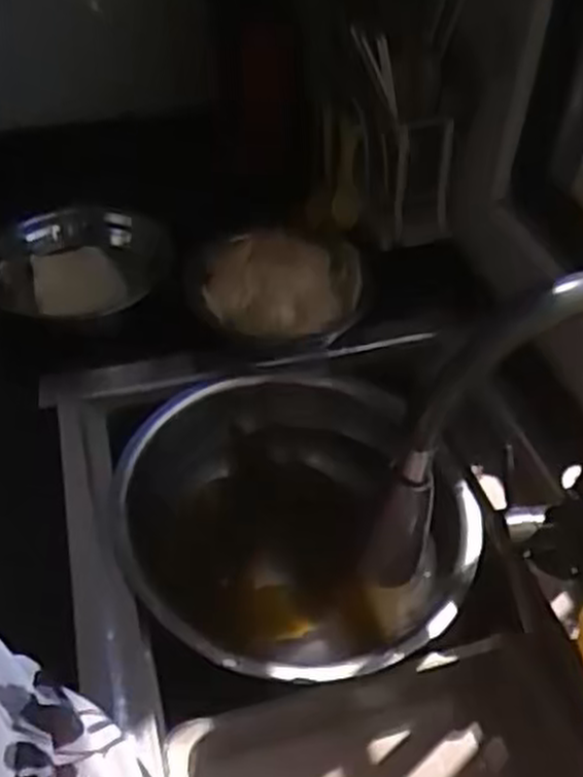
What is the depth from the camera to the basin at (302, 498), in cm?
81.9
